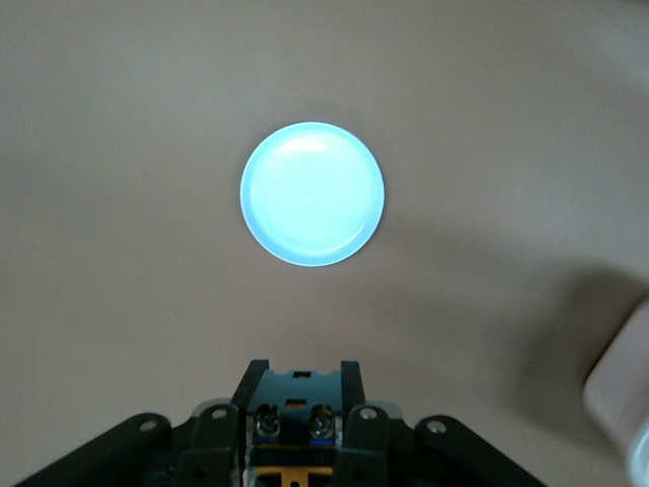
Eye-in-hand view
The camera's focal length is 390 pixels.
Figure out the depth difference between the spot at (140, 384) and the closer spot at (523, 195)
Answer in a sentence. How much farther the spot at (140, 384) is than the spot at (523, 195) from the camera: 78 mm.
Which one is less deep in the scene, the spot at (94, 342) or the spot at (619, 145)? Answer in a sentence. Between the spot at (619, 145) and the spot at (94, 342), the nearer to the camera turns out to be the spot at (619, 145).
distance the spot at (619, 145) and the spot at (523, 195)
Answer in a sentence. In the real scene, the spot at (619, 145) and the spot at (523, 195) are separated by 130 mm, point to point.
